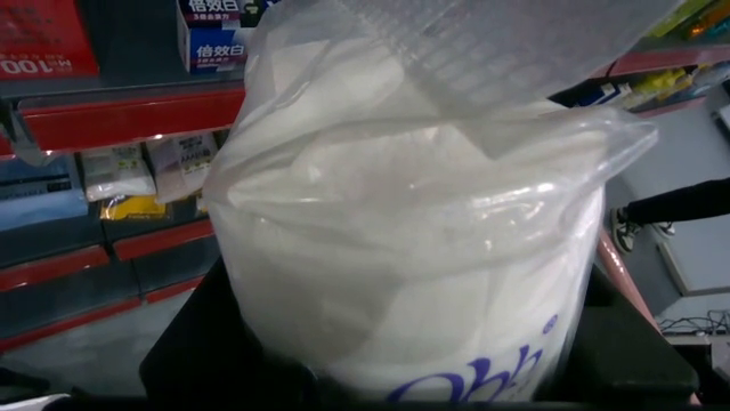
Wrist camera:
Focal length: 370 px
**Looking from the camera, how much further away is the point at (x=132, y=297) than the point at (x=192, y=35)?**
Around 69.0 centimetres deeper.

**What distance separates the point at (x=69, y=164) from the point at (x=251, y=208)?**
Close to 71.4 centimetres.

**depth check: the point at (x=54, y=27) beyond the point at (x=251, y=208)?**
yes

